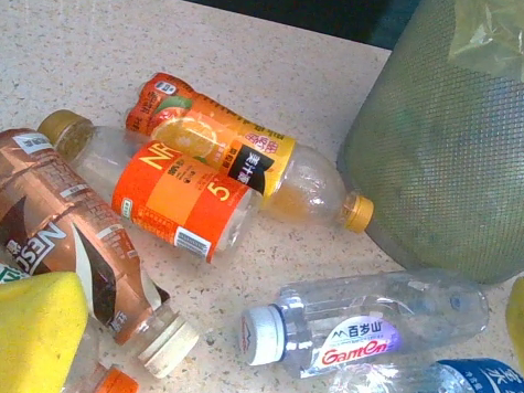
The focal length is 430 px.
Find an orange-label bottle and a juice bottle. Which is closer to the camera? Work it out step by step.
Orange-label bottle: at (177, 198), depth ≈ 27.1 cm
Juice bottle: at (300, 183), depth ≈ 32.9 cm
Comparison: 27.1 < 32.9
Closer: orange-label bottle
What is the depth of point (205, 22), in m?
0.530
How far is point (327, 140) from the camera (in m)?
0.460
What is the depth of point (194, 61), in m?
0.468
